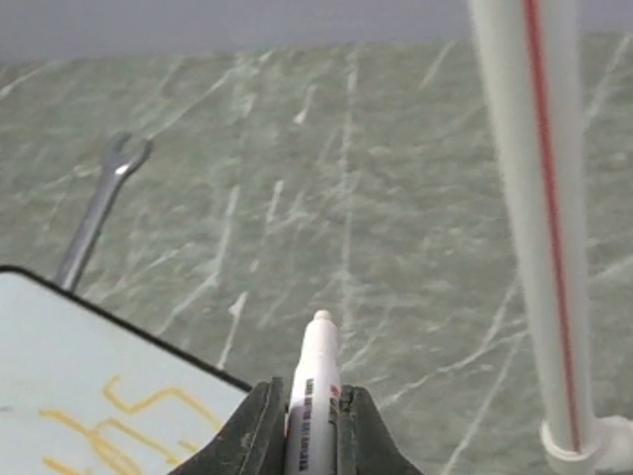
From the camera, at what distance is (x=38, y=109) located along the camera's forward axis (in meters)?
0.844

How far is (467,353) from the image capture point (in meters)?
0.537

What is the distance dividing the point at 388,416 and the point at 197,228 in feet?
0.819

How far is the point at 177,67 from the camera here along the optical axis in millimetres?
812

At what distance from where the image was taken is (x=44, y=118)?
0.833 m

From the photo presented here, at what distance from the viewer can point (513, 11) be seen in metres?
0.181

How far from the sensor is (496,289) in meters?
0.559

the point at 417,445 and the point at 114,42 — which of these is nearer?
the point at 417,445

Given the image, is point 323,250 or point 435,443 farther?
point 323,250

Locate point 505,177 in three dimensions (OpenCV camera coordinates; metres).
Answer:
(0.058, -0.018, 0.241)

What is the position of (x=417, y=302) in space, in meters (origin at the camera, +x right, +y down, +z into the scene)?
(0.075, 0.048, 0.572)

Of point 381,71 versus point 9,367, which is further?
point 381,71

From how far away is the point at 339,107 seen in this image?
0.709 metres

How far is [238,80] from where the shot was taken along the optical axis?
77.1cm

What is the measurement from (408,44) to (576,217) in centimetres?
50.8

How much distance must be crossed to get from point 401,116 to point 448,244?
5.61 inches

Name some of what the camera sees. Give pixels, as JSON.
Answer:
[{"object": "thin marker", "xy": [311, 369]}]

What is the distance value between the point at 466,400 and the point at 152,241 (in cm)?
31.5
